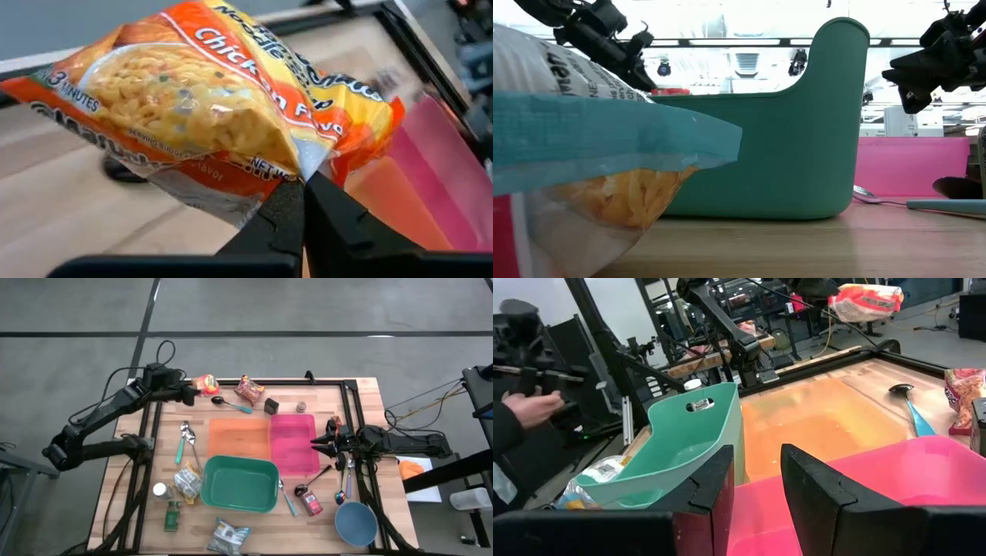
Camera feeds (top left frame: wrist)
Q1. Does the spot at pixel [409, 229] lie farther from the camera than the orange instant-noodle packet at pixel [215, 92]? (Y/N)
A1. Y

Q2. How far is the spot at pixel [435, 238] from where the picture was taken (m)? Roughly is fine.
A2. about 0.37 meters

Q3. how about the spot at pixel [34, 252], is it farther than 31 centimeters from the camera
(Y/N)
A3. N

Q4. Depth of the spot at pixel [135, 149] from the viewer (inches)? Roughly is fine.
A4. about 4 inches

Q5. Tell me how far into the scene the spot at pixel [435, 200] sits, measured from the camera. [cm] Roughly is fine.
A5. about 50 centimeters

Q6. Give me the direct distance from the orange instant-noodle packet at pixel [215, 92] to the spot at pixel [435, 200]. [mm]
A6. about 514 millimeters

